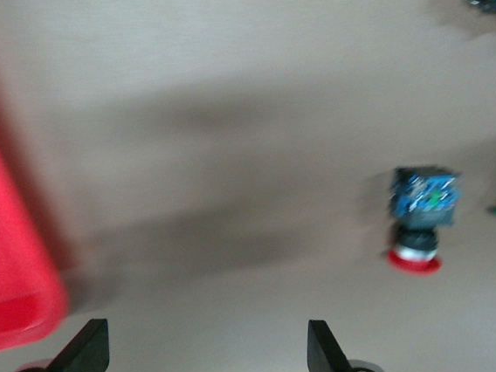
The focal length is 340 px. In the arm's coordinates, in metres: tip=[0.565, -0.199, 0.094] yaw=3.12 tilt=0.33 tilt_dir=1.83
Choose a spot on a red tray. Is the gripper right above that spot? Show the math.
Red tray: at (7, 299)
Where the gripper would land: (203, 229)
Offset right in the image ≈ -0.154 m
Offset up in the image ≈ -0.048 m
Image right, in the arm's axes = (cos(yaw), sin(yaw)) = (cos(3.12), sin(3.12)) = (-1.000, 0.022)
Image up, in the arm's axes = (-sin(yaw), cos(yaw)) = (-0.022, -1.000)
Move = offset right × image right + offset up × image up = -0.154 × (-1.000, 0.022) + (-0.048) × (-0.022, -1.000) = (0.155, 0.045) m
Goal = tip + move = (0.565, -0.199) + (0.155, 0.045) = (0.720, -0.154) m
Distance to move = √(0.155² + 0.045²) = 0.161 m
Lined up (within 0.02 m)? 0.161 ≥ 0.02, so no
